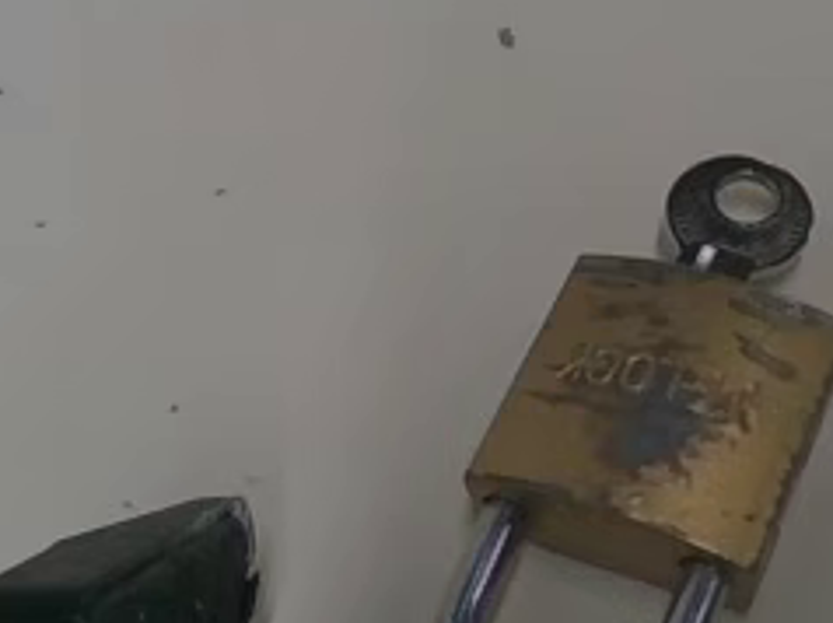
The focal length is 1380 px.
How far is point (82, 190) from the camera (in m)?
0.130
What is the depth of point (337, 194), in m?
0.127
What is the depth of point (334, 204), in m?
0.126
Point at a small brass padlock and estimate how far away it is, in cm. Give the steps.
Location: (663, 411)
Edges: (502, 403), (777, 525)
Size in pixels = sqrt((777 - 502)^2 + (525 - 403)^2) = 301 px
Actual size ≈ 2.2 cm
Distance = focal length * actual size / size in pixels = 1380 * 2.2 / 301 = 10.1 cm
